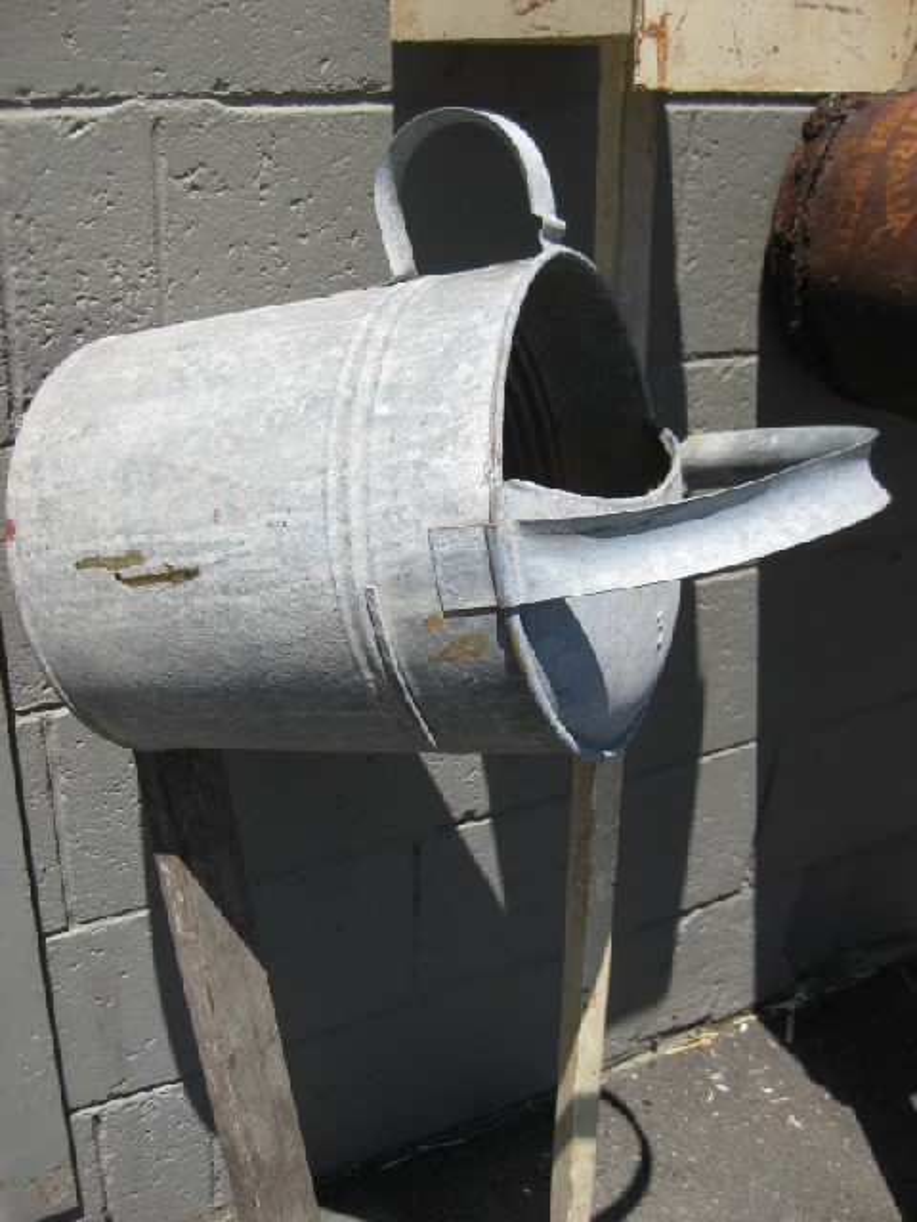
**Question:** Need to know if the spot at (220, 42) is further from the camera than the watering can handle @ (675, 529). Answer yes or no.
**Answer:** yes

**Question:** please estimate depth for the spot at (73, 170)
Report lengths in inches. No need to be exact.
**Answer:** Around 59 inches.

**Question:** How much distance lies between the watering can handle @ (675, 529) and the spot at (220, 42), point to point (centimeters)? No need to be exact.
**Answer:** roughly 61 centimeters

